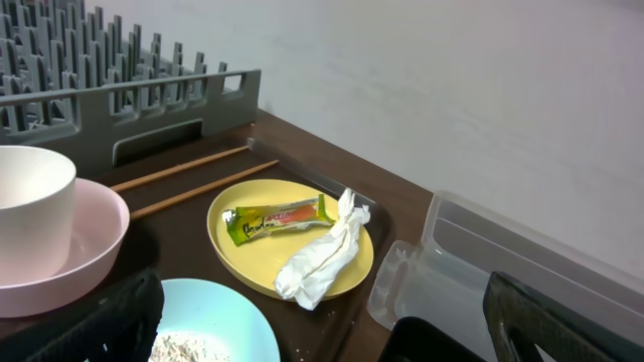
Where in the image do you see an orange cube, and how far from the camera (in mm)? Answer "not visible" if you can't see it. not visible
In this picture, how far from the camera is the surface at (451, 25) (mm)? 513 millimetres.
